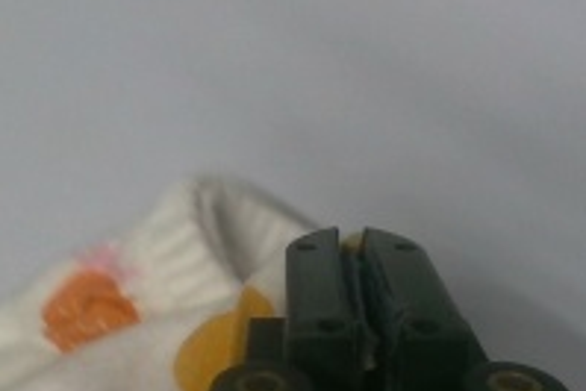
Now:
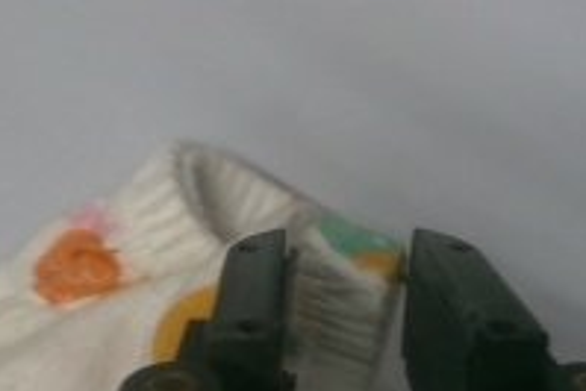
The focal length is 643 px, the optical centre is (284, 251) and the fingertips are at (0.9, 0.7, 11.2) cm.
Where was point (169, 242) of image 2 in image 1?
[192, 289]
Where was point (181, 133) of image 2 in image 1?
[195, 166]
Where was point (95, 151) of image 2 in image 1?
[104, 182]
